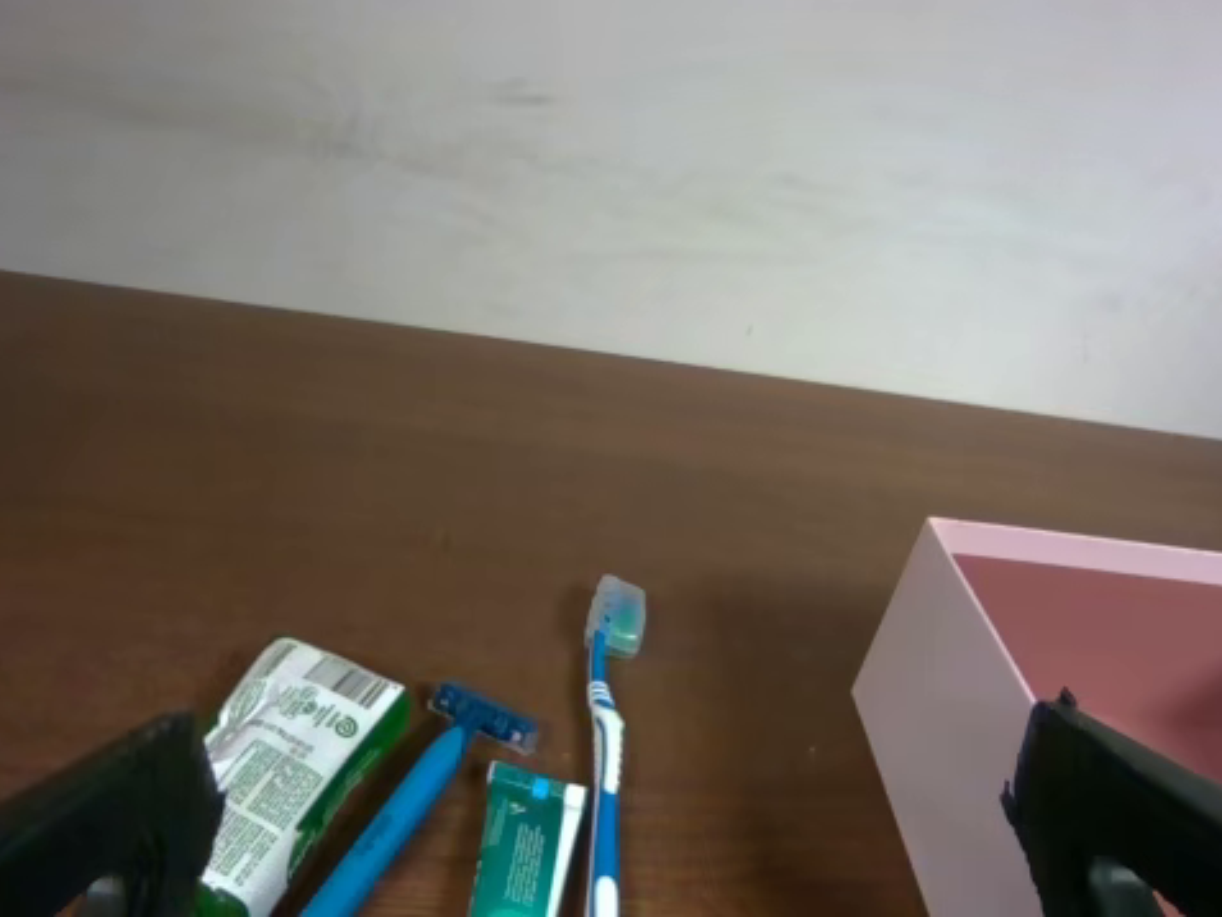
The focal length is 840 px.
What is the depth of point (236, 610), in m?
0.34
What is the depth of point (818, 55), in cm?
53.1
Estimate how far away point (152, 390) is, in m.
0.48
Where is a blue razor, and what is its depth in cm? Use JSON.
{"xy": [480, 715], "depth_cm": 30.0}
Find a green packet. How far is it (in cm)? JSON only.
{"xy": [316, 713], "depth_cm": 26.2}
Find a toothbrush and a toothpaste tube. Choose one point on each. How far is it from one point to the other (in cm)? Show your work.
Toothbrush: pixel (616, 618), depth ≈ 35.4 cm
Toothpaste tube: pixel (531, 823), depth ≈ 26.5 cm
Gap across the image ≈ 5.5 cm
Depth gap = 35.4 − 26.5 = 8.9 cm
Straight-line distance = √(gap across the image² + depth gap²) = √(5.5² + 8.9²) = 10.5 cm
